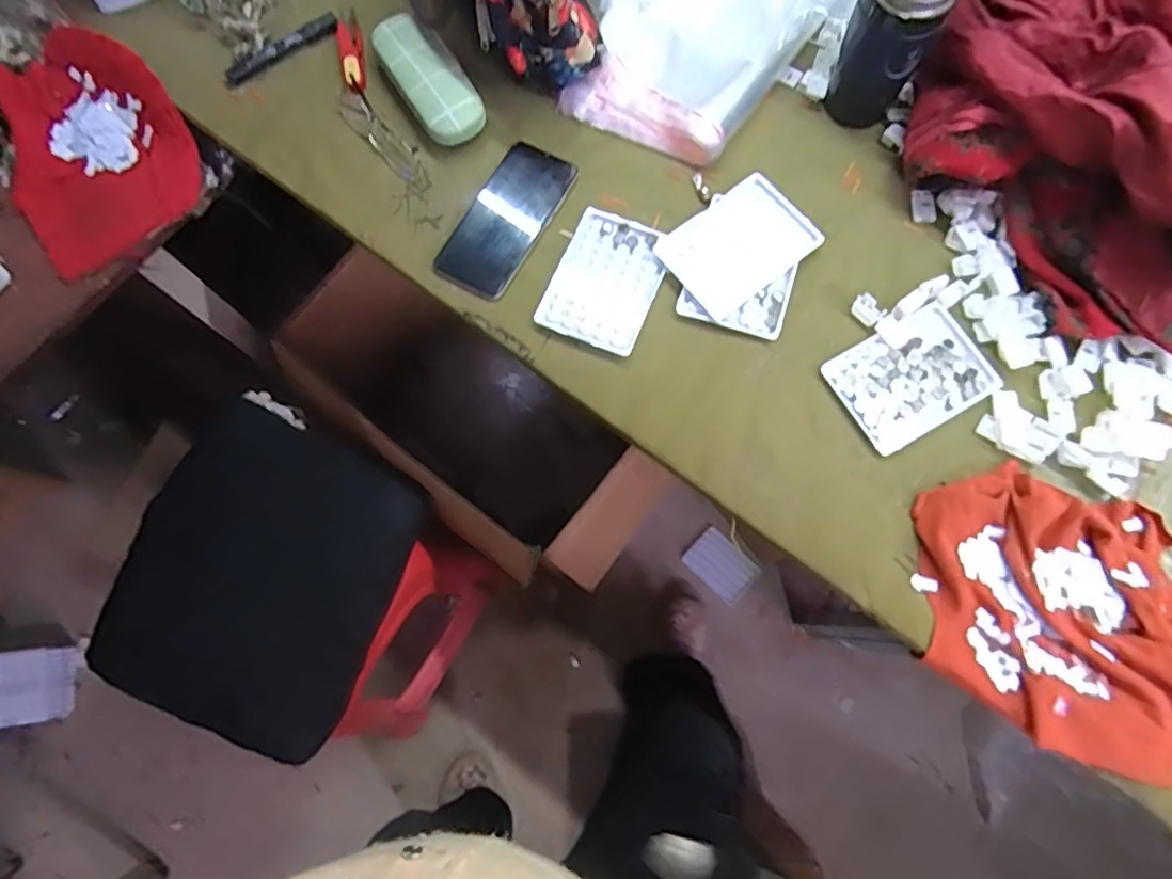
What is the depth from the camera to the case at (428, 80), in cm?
64.5
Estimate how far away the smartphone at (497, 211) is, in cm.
62.8
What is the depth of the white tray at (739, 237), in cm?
60.7
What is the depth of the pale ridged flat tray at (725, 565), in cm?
126.7
